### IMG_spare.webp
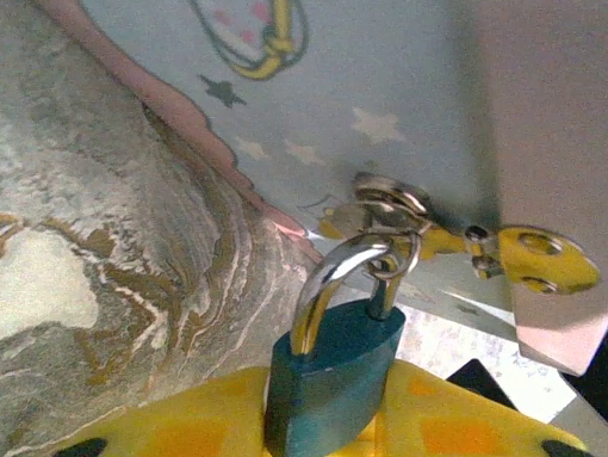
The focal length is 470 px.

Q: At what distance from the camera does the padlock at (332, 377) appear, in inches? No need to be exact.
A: 3 in
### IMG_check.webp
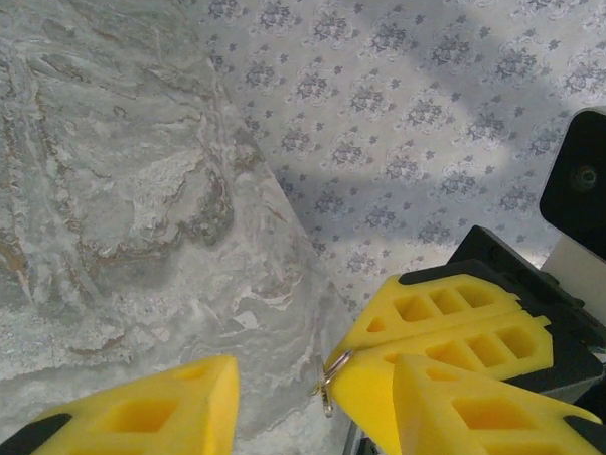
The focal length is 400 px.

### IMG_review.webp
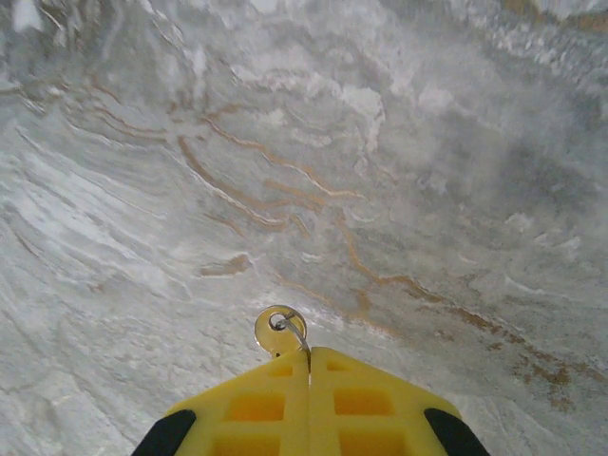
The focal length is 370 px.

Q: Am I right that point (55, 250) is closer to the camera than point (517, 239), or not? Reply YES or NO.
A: NO
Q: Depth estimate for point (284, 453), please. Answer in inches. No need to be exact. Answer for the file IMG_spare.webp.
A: 3 in
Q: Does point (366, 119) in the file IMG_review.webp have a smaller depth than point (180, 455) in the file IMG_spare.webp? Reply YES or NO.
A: NO
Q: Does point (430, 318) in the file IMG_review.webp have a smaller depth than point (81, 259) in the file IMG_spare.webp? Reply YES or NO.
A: NO
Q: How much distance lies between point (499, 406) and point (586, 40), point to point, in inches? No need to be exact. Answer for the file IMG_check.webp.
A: 23 in
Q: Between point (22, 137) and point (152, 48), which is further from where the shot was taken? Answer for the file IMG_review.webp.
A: Point (22, 137)
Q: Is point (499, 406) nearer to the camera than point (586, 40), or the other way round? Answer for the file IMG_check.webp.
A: Point (499, 406)
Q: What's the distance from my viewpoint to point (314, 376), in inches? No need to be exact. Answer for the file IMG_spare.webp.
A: 3 in
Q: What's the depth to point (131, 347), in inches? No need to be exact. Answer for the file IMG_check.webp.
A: 11 in
